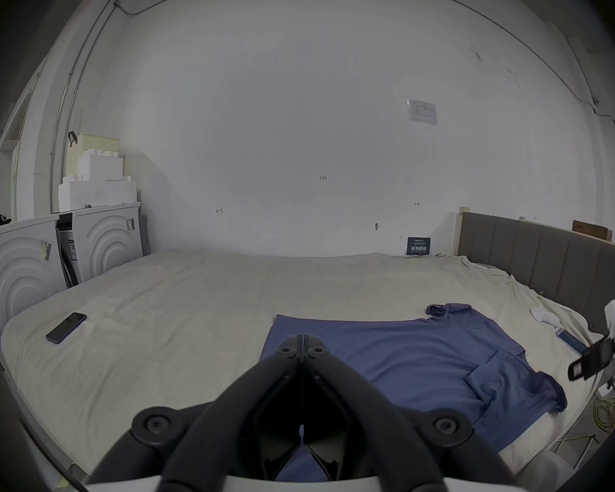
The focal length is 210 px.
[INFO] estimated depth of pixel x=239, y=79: 106.7 centimeters
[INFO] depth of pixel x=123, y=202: 101.4 centimeters
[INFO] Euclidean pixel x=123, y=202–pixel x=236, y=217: 80.2 centimeters
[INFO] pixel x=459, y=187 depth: 120.0 centimeters
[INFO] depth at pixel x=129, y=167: 118.7 centimeters
